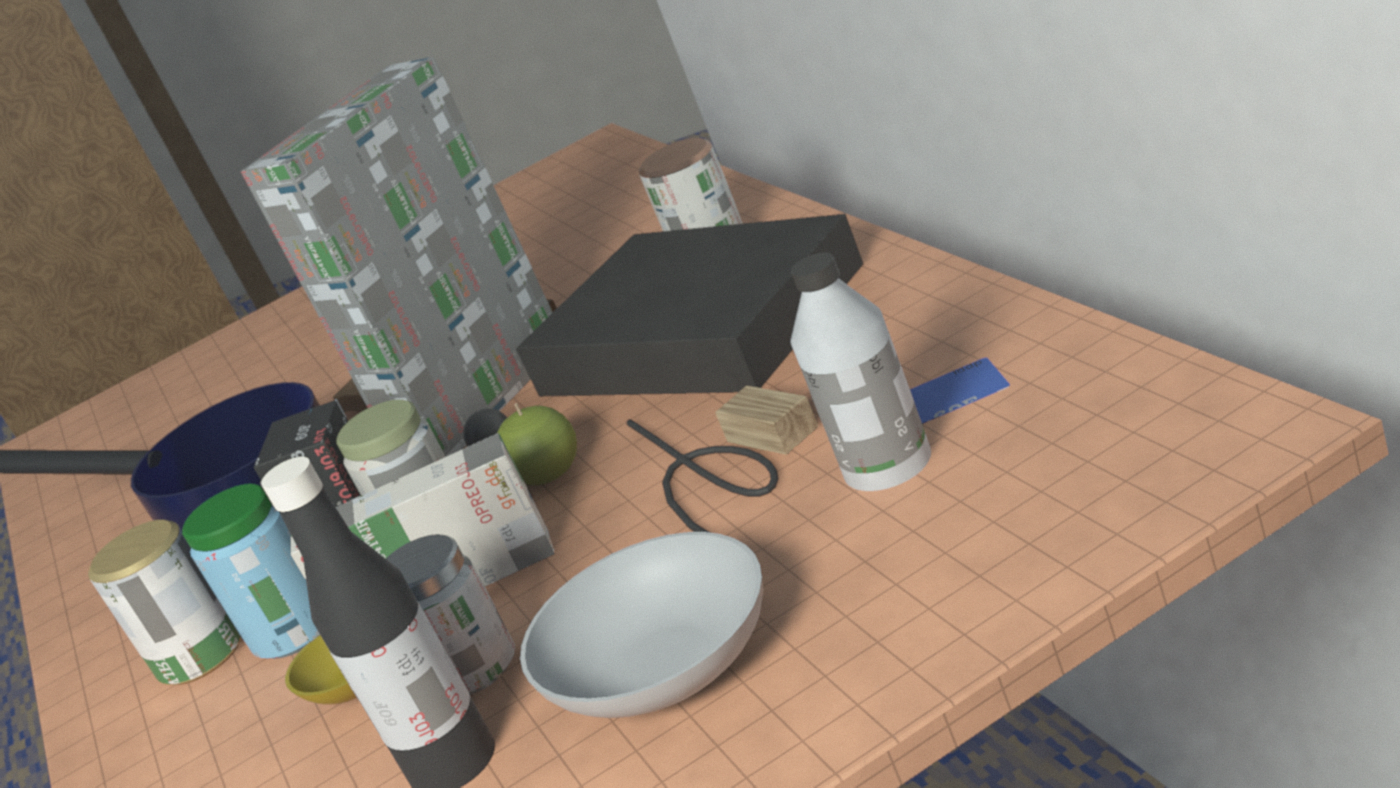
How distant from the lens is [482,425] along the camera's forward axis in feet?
4.564

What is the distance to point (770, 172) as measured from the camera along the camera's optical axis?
2060mm

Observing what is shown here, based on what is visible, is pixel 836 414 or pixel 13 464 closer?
pixel 836 414

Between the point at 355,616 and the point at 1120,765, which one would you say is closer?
the point at 355,616

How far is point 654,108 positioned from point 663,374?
328.5 cm

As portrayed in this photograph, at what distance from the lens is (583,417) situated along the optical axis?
1.421m

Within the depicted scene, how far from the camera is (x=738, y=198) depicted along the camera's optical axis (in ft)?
5.658

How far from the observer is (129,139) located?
9.589ft

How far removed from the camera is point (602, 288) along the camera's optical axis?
1508mm

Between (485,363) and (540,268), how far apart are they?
0.302 m

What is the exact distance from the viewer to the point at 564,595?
111.1 cm

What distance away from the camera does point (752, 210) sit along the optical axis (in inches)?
66.23

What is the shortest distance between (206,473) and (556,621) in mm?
536

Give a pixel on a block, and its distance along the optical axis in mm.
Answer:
[767, 419], 1235 mm

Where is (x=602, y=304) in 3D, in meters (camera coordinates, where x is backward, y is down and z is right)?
(-1.477, -0.079, -0.087)

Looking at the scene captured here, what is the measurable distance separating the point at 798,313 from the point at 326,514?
346 millimetres

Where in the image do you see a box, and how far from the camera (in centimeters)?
(685, 311), 139.9 centimeters

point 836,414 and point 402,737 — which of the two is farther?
point 836,414

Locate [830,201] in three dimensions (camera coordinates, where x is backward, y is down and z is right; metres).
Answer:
(-1.939, -0.224, 0.152)
